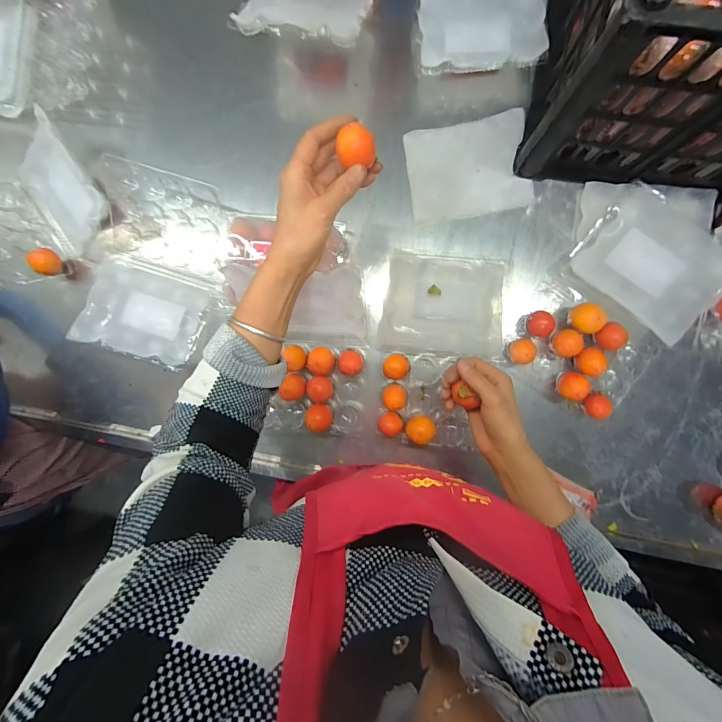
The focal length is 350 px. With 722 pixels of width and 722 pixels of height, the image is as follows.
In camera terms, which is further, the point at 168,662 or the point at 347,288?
the point at 347,288

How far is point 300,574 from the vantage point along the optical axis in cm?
23.0

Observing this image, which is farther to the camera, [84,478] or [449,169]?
[84,478]

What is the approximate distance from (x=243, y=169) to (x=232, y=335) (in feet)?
1.271

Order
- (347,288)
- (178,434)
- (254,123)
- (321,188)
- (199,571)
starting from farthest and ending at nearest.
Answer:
(254,123) > (347,288) > (321,188) > (178,434) > (199,571)

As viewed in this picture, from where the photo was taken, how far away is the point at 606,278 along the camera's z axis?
54.0 centimetres

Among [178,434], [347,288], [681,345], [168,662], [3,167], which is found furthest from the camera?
[3,167]

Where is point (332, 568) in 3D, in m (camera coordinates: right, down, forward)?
(-0.019, 0.137, 0.237)

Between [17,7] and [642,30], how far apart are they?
925 millimetres

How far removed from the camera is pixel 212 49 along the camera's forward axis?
2.004ft

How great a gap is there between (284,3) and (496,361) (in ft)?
2.087

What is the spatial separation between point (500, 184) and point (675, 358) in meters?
0.386

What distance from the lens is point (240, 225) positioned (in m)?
0.570

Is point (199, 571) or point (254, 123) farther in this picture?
point (254, 123)

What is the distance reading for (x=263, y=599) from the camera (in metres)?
0.208

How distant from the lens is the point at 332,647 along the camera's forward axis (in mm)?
188

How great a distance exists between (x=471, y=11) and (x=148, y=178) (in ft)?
1.829

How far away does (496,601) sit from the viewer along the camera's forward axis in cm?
19.7

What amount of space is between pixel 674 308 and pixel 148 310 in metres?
0.851

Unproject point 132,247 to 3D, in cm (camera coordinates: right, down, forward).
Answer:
(-40.2, -20.1, 63.2)

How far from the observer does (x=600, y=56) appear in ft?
1.096

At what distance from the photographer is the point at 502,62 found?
0.524m

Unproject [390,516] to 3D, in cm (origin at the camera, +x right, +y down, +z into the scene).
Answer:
(2.2, 11.4, 26.1)
